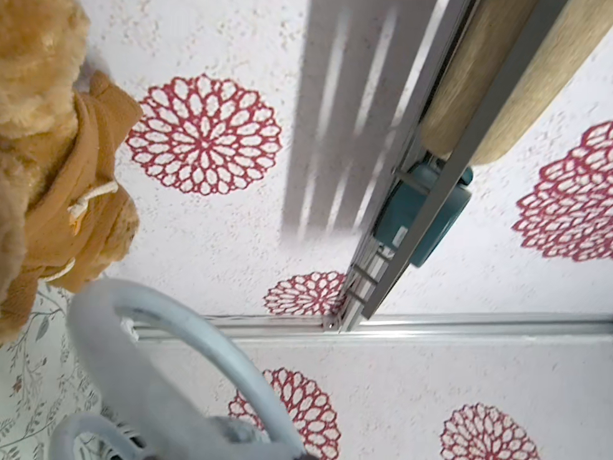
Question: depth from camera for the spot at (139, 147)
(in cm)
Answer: It's roughly 44.6 cm from the lens.

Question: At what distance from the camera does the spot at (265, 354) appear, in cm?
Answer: The camera is 82.6 cm from the spot at (265, 354).

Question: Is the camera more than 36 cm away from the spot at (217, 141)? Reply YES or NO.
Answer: YES.

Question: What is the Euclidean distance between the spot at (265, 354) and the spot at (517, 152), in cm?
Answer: Approximately 54.4 cm.

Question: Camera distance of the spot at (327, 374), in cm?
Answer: 82.7 cm.

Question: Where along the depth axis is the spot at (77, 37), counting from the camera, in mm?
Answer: It's about 171 mm away.

